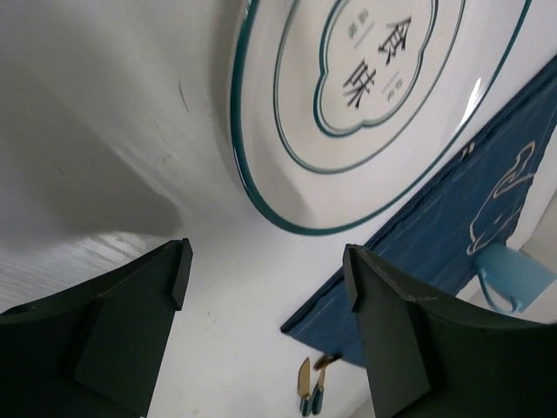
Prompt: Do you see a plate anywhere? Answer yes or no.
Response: Yes.

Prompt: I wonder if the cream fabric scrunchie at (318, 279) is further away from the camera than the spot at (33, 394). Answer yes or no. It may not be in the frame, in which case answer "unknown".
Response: unknown

